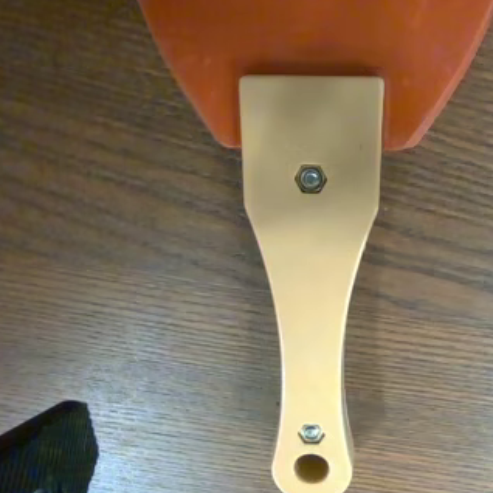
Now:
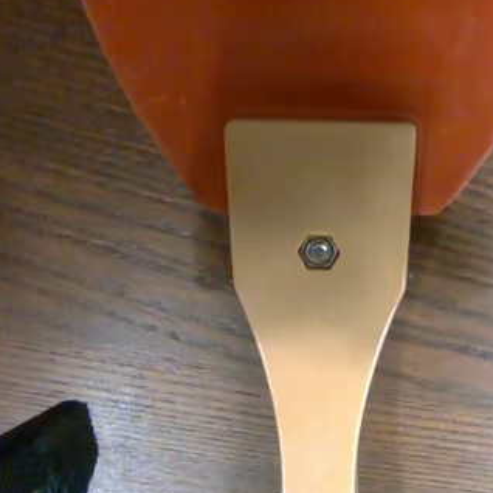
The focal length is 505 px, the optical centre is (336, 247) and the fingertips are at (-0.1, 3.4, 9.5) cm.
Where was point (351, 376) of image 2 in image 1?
[335, 289]
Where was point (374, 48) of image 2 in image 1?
[351, 20]
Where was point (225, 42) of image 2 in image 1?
[240, 16]
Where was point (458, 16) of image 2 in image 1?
out of view
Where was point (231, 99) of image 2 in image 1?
[244, 61]
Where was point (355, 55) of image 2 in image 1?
[337, 25]
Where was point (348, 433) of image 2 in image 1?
[334, 340]
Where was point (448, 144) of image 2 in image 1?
[408, 94]
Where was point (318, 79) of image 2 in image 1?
[309, 44]
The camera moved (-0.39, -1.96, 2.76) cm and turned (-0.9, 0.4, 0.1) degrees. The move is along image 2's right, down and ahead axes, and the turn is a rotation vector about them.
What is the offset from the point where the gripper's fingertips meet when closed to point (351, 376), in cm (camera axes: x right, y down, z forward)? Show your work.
In image 1: (335, 289)
Lens distortion: small
Without the rotation = (335, 289) rotated by (0.9, -0.4, -0.1) degrees = (332, 281)
Shift in y = 281 - 376 = -95 px
Pixels from centre = 281 - 247 = 34 px
Depth = (focal length * move down - pixels from centre * move ahead) / shift = (505 * (-1.96) - 34 * 2.76) / (-95) = (-989.8 - 93.84) / (-95) = -1083.64 / (-95) = 11.4 cm
Right of the camera = (x - centre x) * depth / focal length = (351 - 336) * 11.4 / 505 = 0.3 cm
Down from the camera = (y - centre y) * depth / focal length = (376 - 247) * 11.4 / 505 = 2.9 cm
From the fingertips = (right, down, depth) - fingertips = (0.3, 2.9, 11.4) - (-0.1, 3.4, 9.5) = (0.4, -0.5, 1.9) cm
Between the fingers? no
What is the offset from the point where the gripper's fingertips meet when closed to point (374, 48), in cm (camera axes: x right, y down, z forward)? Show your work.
In image 1: (351, 20)
Lens distortion: small
Without the rotation = (351, 20) rotated by (0.9, -0.4, -0.1) degrees = (347, 10)
Shift in y = 10 - 48 = -38 px
Pixels from centre = 10 - 247 = -237 px
Depth = (focal length * move down - pixels from centre * move ahead) / shift = (505 * (-1.96) - (-237) * 2.76) / (-38) = (-989.8 - (-654.12)) / (-38) = -335.68 / (-38) = 8.8 cm
Right of the camera = (x - centre x) * depth / focal length = (374 - 336) * 8.8 / 505 = 0.7 cm
Down from the camera = (y - centre y) * depth / focal length = (48 - 247) * 8.8 / 505 = -3.5 cm
From the fingertips = (right, down, depth) - fingertips = (0.7, -3.5, 8.8) - (-0.1, 3.4, 9.5) = (0.8, -6.9, -0.7) cm
Between the fingers? no
